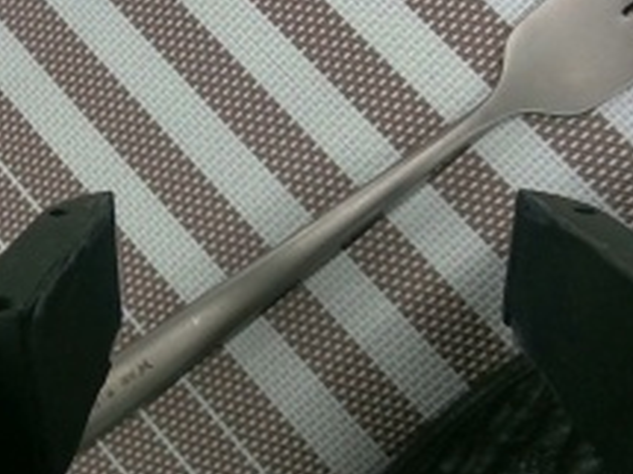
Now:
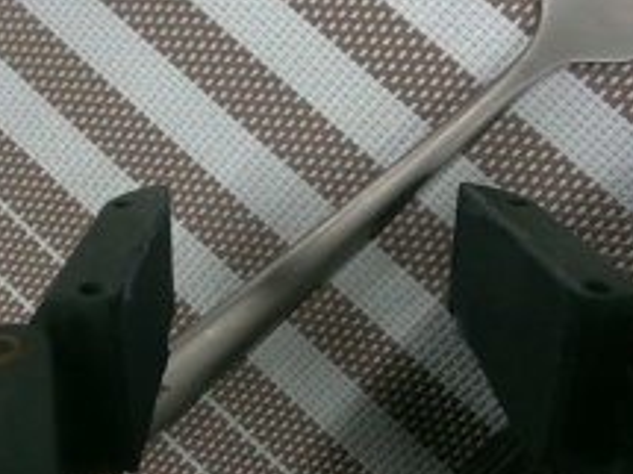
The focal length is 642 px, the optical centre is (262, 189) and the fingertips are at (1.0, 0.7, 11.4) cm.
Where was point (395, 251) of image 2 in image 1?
[365, 262]
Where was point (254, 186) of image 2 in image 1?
[246, 194]
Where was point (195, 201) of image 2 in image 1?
[194, 202]
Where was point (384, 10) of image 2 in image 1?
[371, 54]
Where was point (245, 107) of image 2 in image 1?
[245, 125]
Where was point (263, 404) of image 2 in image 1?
[234, 391]
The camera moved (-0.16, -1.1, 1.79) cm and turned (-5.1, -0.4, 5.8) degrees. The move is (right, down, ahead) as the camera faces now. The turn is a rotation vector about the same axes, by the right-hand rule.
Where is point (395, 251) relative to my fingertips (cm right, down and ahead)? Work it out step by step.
In image 1: (365, 262)
Lens distortion: small
With the camera's turn undone = (365, 262) rotated by (5.1, 0.4, -5.8) degrees = (373, 194)
Parallax in y = 194 - 251 = -57 px
Pixels from centre = 194 - 189 = 5 px
Depth = (focal length × move down - pixels from centre × move ahead) / parallax = (642 × (-1.1) - 5 × 1.79) / (-57) = (-706.2 - 8.95) / (-57) = -715.15 / (-57) = 12.5 cm
Right of the camera = (x - centre x) × depth / focal length = (395 - 262) × 12.5 / 642 = 2.6 cm
Down from the camera = (y - centre y) × depth / focal length = (251 - 189) × 12.5 / 642 = 1.2 cm
Offset = (right, down, depth) - fingertips = (2.6, 1.2, 12.5) - (1.0, 0.7, 11.4) = (1.6, 0.5, 1.1) cm
Would closing now pinch that exact spot? maybe
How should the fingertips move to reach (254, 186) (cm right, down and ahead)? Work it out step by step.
In image 1: (246, 194)
Lens distortion: small
With the camera's turn undone = (246, 194) rotated by (5.1, 0.4, -5.8) degrees = (248, 138)
Parallax in y = 138 - 186 = -48 px
Pixels from centre = 138 - 189 = -51 px
Depth = (focal length × move down - pixels from centre × move ahead) / parallax = (642 × (-1.1) - (-51) × 1.79) / (-48) = (-706.2 - (-91.29)) / (-48) = -614.91 / (-48) = 12.8 cm
Right of the camera = (x - centre x) × depth / focal length = (254 - 262) × 12.8 / 642 = -0.2 cm
Down from the camera = (y - centre y) × depth / focal length = (186 - 189) × 12.8 / 642 = -0.1 cm
Offset = (right, down, depth) - fingertips = (-0.2, -0.1, 12.8) - (1.0, 0.7, 11.4) = (-1.2, -0.8, 1.4) cm
Would closing now pinch that exact spot? no
